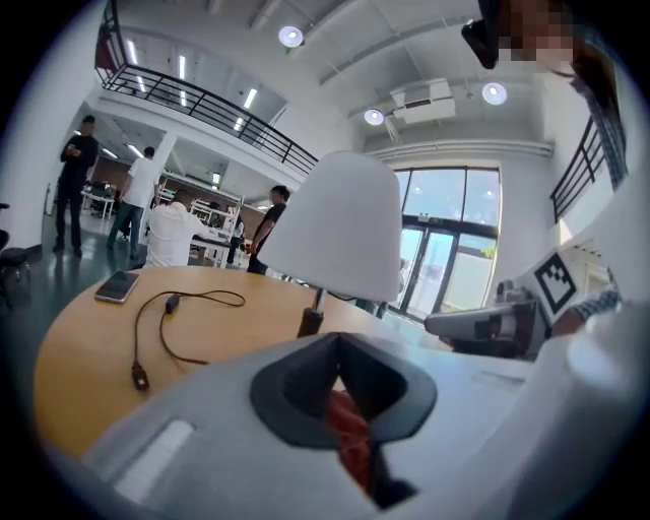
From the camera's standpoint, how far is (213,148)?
2.205 m

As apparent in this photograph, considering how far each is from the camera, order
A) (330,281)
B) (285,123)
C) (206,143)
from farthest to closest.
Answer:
(285,123), (206,143), (330,281)

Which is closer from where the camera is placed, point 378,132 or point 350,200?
point 350,200

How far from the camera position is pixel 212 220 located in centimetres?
305.4

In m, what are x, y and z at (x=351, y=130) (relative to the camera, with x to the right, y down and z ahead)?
(0.700, -4.121, 4.039)

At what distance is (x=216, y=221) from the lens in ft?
10.059

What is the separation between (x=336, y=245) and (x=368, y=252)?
0.034 meters

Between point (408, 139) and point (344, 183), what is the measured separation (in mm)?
4869

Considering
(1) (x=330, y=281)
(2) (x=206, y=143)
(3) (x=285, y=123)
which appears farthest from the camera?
(3) (x=285, y=123)

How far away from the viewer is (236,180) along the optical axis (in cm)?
350.2

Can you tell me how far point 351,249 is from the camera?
0.503ft

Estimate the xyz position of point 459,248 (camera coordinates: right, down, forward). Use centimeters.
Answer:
(276.2, -21.8, 268.8)

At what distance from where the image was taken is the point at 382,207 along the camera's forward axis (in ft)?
0.554

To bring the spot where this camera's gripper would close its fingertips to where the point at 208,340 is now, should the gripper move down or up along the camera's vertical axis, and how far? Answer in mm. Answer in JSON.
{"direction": "down", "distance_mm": 103}

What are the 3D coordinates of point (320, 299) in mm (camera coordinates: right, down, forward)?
(-14, 61, 224)

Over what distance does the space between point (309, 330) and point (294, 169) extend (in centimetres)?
422.4

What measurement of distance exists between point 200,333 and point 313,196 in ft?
1.083

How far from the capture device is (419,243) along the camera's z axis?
332.1 cm

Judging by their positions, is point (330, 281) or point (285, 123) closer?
point (330, 281)

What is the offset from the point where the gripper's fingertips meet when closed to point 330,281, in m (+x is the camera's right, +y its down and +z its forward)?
(-0.007, -0.031, 0.034)

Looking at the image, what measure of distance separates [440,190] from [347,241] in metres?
4.302

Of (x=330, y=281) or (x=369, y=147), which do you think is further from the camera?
(x=369, y=147)

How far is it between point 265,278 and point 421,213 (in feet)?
12.585

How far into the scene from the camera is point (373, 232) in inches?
6.35

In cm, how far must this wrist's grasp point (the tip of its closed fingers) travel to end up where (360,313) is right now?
64.0

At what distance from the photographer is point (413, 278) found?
3242 millimetres

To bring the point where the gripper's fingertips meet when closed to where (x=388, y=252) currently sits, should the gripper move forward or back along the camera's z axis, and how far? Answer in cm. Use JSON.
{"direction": "forward", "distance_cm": 5.9}
